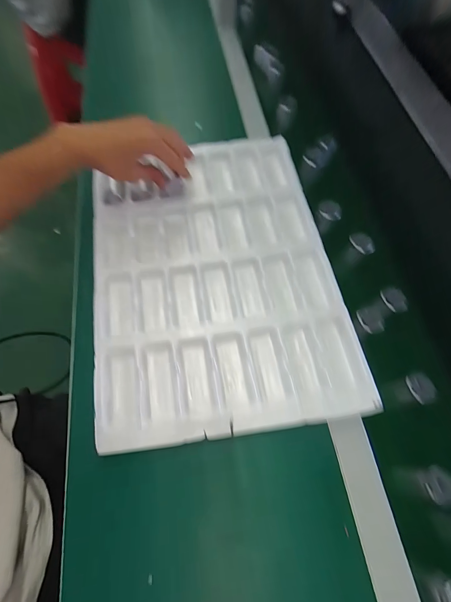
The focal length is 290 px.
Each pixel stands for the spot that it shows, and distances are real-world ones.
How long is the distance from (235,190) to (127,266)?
211mm

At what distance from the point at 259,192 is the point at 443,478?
1.417 ft

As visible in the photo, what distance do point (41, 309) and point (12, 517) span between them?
118.7 centimetres

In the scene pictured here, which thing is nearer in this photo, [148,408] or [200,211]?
[148,408]

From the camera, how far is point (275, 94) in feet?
2.24

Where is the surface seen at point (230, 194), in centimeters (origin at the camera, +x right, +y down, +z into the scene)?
(0.6, -16.3, 46.7)

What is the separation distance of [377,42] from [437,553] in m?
1.10

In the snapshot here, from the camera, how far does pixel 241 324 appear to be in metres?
0.37

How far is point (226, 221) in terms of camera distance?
1.508 ft

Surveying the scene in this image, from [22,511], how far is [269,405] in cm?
31.9

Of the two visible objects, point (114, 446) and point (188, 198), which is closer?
point (114, 446)

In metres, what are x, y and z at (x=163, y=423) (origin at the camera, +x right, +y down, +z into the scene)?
(-0.071, 0.142, 0.312)

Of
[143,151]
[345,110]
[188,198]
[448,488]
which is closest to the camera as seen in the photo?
[448,488]

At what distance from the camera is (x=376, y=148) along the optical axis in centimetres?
109.1

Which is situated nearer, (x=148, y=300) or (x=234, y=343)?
(x=234, y=343)

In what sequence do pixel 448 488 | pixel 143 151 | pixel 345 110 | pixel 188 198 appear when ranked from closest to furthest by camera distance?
pixel 448 488 → pixel 143 151 → pixel 188 198 → pixel 345 110

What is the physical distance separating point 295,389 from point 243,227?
258 mm

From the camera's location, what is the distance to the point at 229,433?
301 mm

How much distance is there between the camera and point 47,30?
105.1 centimetres

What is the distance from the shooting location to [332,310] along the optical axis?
15.22 inches

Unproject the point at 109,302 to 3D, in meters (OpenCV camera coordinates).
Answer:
(-0.163, 0.005, 0.393)

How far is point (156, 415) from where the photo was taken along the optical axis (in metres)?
0.32

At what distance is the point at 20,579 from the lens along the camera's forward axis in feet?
0.91
